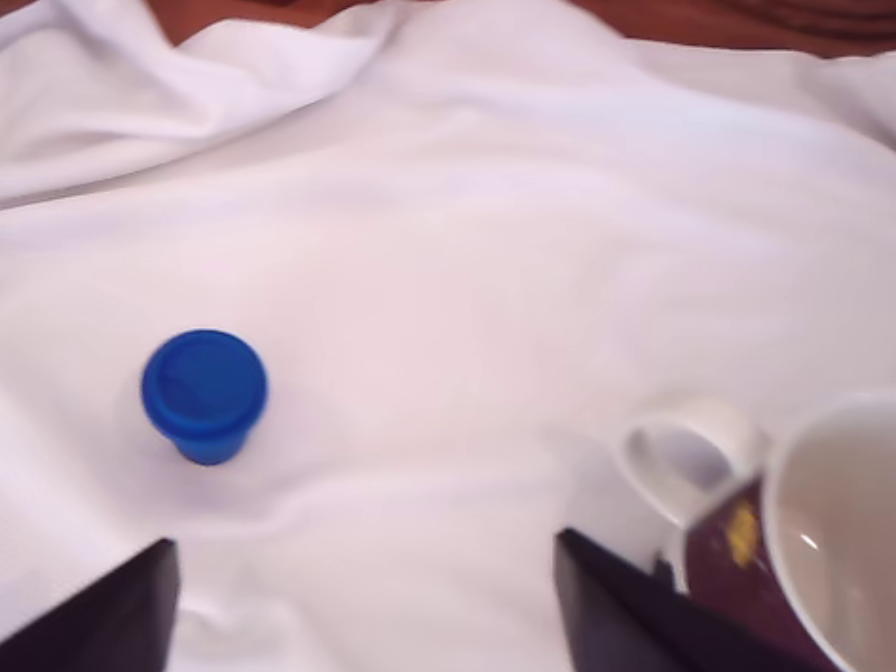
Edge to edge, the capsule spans four centimetres.
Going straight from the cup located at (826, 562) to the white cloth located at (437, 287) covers sixteen centimetres.
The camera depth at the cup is twenty-eight centimetres.
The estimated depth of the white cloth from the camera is thirty-three centimetres.
